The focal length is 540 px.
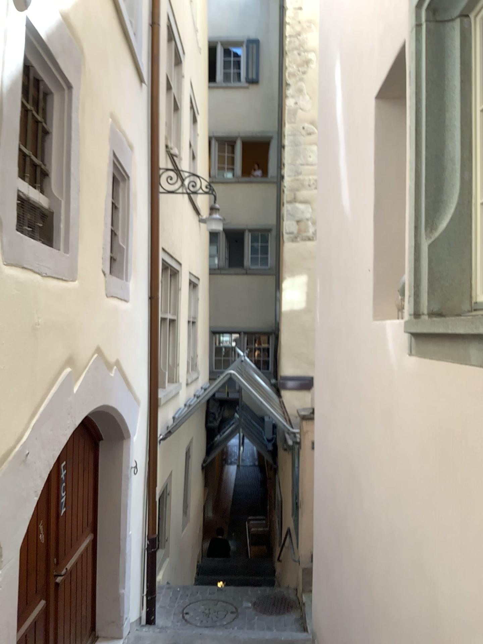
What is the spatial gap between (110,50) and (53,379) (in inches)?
97.8

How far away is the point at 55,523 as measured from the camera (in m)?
3.63

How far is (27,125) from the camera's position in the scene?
2.51 meters

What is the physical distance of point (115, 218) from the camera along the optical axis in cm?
409

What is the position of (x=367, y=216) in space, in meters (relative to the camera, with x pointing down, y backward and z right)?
(-0.57, -2.95, 0.68)

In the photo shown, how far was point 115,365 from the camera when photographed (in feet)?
13.4

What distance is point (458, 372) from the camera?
166cm

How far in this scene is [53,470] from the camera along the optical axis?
3.42 m

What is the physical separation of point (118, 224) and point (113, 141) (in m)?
0.61

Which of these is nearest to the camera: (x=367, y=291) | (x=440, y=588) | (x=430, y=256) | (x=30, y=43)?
(x=440, y=588)

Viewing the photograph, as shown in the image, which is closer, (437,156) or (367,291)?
(437,156)

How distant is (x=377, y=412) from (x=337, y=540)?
1.54 metres

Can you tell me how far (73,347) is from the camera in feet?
10.1

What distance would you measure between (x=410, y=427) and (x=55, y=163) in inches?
87.2

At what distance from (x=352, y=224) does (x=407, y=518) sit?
5.77 ft

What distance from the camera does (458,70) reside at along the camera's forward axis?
6.98 ft

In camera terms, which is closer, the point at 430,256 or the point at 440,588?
the point at 440,588

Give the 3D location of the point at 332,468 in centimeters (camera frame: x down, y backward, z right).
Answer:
(111, -407, 67)

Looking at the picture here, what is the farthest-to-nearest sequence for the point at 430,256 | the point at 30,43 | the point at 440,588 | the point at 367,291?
the point at 367,291 → the point at 30,43 → the point at 430,256 → the point at 440,588

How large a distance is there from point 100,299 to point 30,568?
1732 millimetres

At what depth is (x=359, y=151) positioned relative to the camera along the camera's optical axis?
3.12m

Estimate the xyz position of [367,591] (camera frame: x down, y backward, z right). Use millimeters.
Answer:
(1419, -2832, 653)

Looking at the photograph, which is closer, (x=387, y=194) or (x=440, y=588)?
(x=440, y=588)
